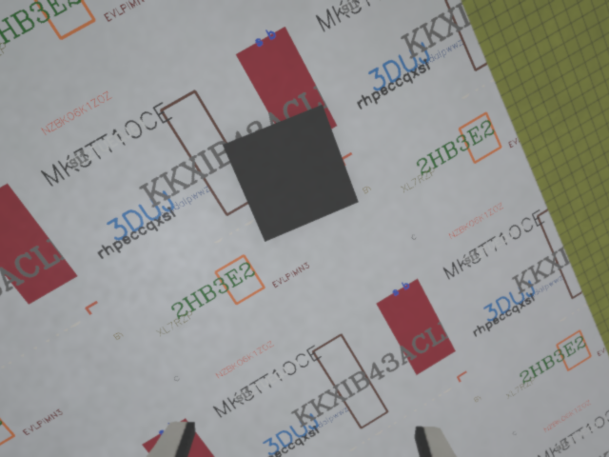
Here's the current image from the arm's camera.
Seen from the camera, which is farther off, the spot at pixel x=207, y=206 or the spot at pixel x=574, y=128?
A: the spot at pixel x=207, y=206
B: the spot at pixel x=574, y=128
B
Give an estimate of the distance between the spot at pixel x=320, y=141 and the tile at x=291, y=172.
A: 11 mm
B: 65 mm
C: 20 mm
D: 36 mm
D
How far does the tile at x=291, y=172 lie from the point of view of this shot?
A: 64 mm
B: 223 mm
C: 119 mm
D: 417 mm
D
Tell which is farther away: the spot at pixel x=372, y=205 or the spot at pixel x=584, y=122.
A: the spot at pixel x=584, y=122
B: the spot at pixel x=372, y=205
A
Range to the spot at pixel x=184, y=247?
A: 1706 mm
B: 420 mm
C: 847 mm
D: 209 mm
B
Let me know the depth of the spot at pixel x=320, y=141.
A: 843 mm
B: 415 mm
B
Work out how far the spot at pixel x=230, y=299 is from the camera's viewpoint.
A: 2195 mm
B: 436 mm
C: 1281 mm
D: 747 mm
B
